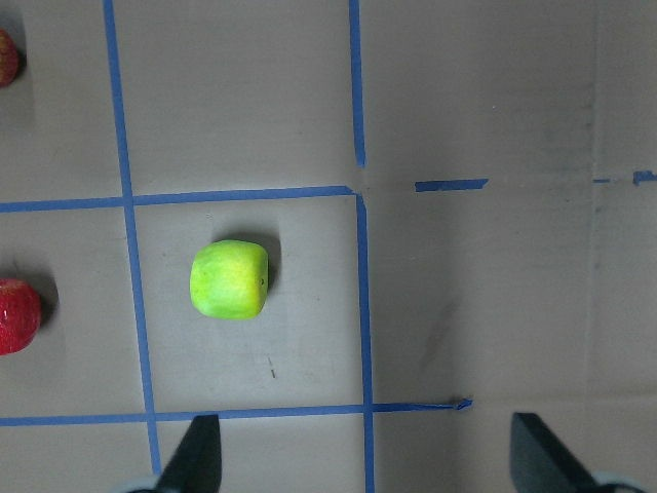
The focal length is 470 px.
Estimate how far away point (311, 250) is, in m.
0.496
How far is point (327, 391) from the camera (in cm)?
51.9
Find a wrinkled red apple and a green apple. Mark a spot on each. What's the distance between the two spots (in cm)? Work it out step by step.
Wrinkled red apple: pixel (15, 316), depth ≈ 45.8 cm
Green apple: pixel (230, 279), depth ≈ 43.2 cm
Offset in the image plane ≈ 21.7 cm
Depth offset = 45.8 - 43.2 = 2.6 cm
Total distance = √(offset in the image plane² + depth offset²) = √(21.7² + 2.6²) = 21.9 cm
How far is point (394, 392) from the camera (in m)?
0.519
